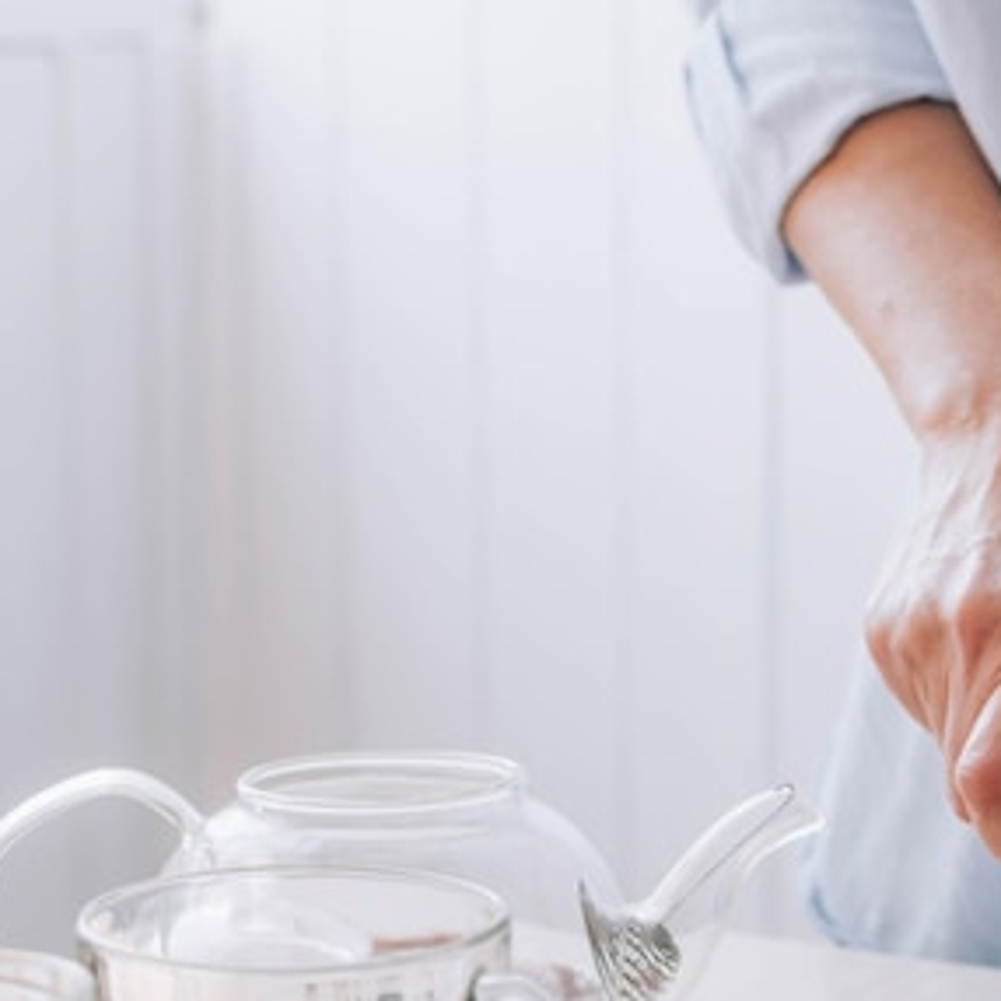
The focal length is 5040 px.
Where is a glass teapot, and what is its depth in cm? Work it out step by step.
Location: (467, 845)
Edges: (12, 810), (726, 901)
Size in pixels = sqrt((726 - 12)^2 + (901 - 810)^2) = 720 px
Actual size ≈ 19.4 cm
Depth = focal length * actual size / size in pixels = 5040 * 19.4 / 720 = 135.8 cm
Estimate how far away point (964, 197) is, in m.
1.639
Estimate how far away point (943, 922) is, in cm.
177.4
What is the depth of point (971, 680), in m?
1.464
